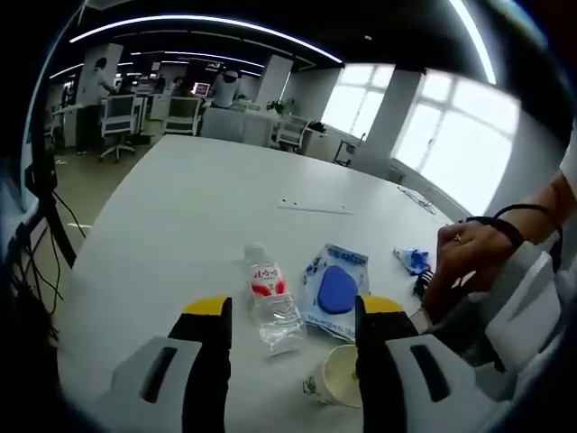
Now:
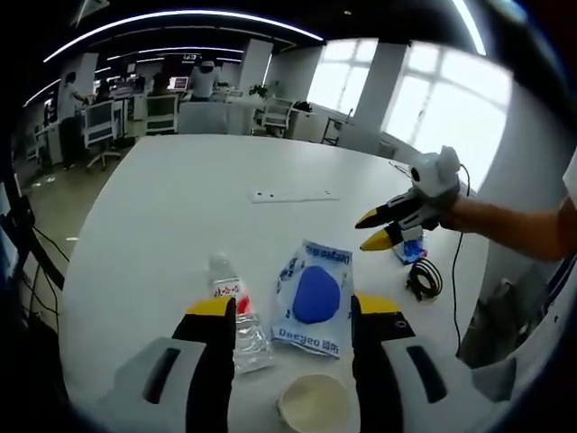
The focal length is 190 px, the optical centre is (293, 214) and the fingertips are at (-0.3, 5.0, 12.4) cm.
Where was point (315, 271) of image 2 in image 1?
[335, 270]
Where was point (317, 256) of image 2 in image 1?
[338, 258]
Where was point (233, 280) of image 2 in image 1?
[271, 265]
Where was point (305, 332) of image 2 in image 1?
[330, 319]
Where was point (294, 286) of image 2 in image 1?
[318, 281]
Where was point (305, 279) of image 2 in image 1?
[327, 276]
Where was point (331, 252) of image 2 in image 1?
[350, 255]
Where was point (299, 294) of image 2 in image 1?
[323, 288]
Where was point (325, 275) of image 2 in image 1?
[344, 274]
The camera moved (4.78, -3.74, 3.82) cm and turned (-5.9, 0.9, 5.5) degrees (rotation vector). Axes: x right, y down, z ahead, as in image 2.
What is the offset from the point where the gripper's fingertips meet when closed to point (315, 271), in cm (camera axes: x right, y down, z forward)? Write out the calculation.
Match in image 1: (335, 270)
Lens distortion: small
With the camera's turn undone = (335, 270) rotated by (5.9, -0.9, -5.5) degrees = (335, 245)
Shift in y = 245 - 271 = -26 px
Pixels from centre = 245 - 214 = 31 px
Depth = (focal length × move down - pixels from centre × move ahead) / shift = (190 × (-3.74) - 31 × 3.82) / (-26) = (-710.6 - 118.42) / (-26) = -829.02 / (-26) = 31.9 cm
Right of the camera ≈ 3.7 cm
Down from the camera ≈ 9.8 cm
From the fingertips = (right, down, depth) - fingertips = (3.7, 9.8, 31.9) - (-0.3, 5.0, 12.4) = (4.0, 4.8, 19.5) cm
Between the fingers? no
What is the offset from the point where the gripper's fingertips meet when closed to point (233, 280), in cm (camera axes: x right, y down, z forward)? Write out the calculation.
Match in image 1: (271, 265)
Lens distortion: too large to triangulate
Depth by eye ≈ 22.5 cm
Right of the camera ≈ -7.8 cm
Down from the camera ≈ 8.4 cm
From the fingertips = (right, down, depth) - fingertips = (-7.8, 8.4, 22.5) - (-0.3, 5.0, 12.4) = (-7.5, 3.4, 10.1) cm
Between the fingers? no
